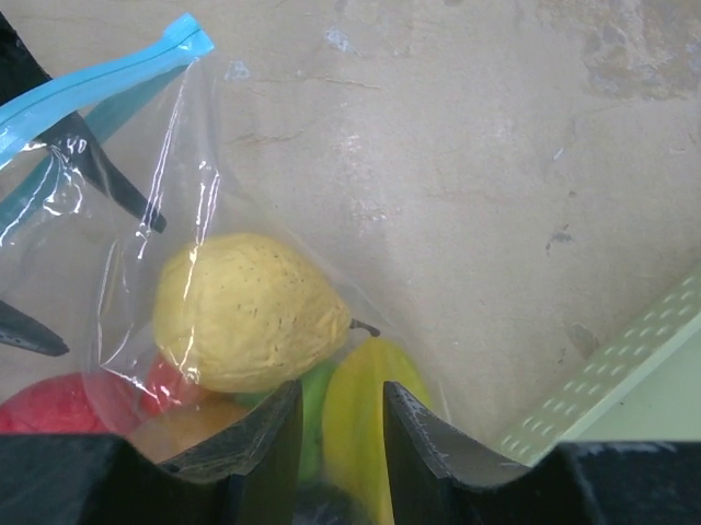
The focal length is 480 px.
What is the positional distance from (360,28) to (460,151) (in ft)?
0.351

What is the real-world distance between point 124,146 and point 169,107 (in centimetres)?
3.8

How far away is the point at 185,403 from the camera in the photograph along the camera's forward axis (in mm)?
215

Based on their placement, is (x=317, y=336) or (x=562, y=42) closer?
(x=317, y=336)

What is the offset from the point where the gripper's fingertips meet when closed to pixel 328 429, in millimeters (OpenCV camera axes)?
(-8, 44, 87)

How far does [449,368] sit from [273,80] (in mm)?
215

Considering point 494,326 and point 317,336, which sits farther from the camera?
point 494,326

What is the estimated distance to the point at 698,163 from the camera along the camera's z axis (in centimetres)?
29.4

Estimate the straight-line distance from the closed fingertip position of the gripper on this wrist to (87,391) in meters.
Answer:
0.130

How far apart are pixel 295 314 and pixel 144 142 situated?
0.183m

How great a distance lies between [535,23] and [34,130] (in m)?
0.300

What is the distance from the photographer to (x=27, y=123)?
0.139 m

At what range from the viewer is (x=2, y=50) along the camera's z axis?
139mm

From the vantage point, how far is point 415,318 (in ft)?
0.939

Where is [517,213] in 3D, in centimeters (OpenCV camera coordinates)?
(10.3, -3.0, 29.3)

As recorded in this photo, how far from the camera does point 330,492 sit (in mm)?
225

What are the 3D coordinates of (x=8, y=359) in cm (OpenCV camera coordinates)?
(-21.5, 6.1, 29.3)

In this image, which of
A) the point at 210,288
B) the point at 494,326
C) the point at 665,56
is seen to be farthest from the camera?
the point at 665,56

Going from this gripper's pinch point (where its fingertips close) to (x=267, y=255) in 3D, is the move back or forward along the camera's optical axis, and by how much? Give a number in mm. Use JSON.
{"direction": "forward", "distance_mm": 56}

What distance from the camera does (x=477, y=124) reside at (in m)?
0.303

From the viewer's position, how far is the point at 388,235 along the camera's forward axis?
29.5 centimetres

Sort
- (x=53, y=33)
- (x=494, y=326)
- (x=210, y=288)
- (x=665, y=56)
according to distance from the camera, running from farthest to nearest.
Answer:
(x=53, y=33) → (x=665, y=56) → (x=494, y=326) → (x=210, y=288)

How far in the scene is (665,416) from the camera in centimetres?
27.0

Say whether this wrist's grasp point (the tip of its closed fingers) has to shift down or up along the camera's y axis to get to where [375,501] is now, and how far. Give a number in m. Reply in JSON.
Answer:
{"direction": "down", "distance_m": 0.074}

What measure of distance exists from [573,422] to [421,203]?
150 millimetres

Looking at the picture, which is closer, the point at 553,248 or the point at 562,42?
the point at 553,248

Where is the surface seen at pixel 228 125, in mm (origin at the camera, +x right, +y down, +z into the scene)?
(-80, -90, 310)
